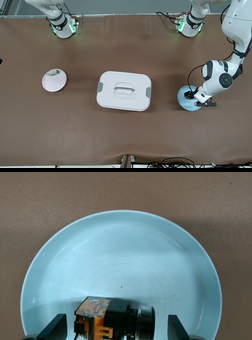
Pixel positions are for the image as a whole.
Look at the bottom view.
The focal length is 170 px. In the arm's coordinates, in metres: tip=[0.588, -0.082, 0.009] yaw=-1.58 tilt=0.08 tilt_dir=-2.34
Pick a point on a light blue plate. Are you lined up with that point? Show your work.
Light blue plate: at (117, 253)
Spot straight below the gripper: (117, 324)
Gap right in the image ≈ 0.002 m
Gap up in the image ≈ 0.068 m
Image right, in the arm's axes = (cos(yaw), sin(yaw)) = (cos(-1.58), sin(-1.58)) = (-0.009, -1.000)
Image up, in the arm's axes = (-sin(yaw), cos(yaw)) = (1.000, -0.009)
Move = gap right × image right + gap up × image up = 0.002 × (-0.009, -1.000) + 0.068 × (1.000, -0.009) = (0.068, -0.003) m
Target = tip + move = (0.588, -0.082) + (0.068, -0.003) = (0.656, -0.085) m
Length of the move = √(0.068² + (-0.003)²) = 0.068 m
Lined up (within 0.02 m)? 0.068 ≥ 0.02, so no
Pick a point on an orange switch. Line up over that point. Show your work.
Orange switch: at (113, 322)
Spot straight below the gripper: (117, 324)
Gap right in the image ≈ -0.003 m
Gap up in the image ≈ 0.014 m
Image right, in the arm's axes = (cos(yaw), sin(yaw)) = (cos(-1.58), sin(-1.58)) = (-0.009, -1.000)
Image up, in the arm's axes = (-sin(yaw), cos(yaw)) = (1.000, -0.009)
Move = gap right × image right + gap up × image up = -0.003 × (-0.009, -1.000) + 0.014 × (1.000, -0.009) = (0.014, 0.003) m
Target = tip + move = (0.588, -0.082) + (0.014, 0.003) = (0.602, -0.079) m
Length of the move = √(0.014² + 0.003²) = 0.014 m
Lined up before moving (within 0.02 m)? 0.014 < 0.02, so yes
